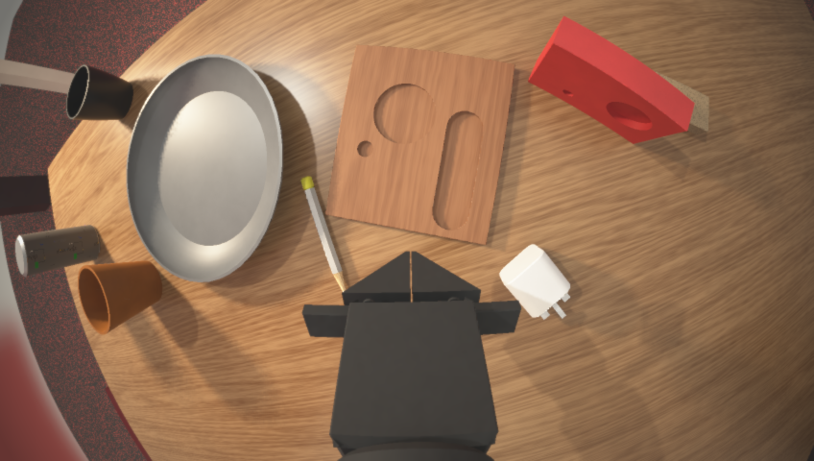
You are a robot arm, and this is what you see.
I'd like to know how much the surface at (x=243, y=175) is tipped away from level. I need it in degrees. Approx. 0°
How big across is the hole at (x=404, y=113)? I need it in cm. Approx. 5 cm
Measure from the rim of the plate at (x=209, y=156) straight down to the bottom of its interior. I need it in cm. Approx. 3 cm
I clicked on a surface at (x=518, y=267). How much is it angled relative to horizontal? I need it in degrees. Approx. 90°
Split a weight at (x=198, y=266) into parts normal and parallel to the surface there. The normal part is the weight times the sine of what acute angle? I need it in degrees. Approx. 49°
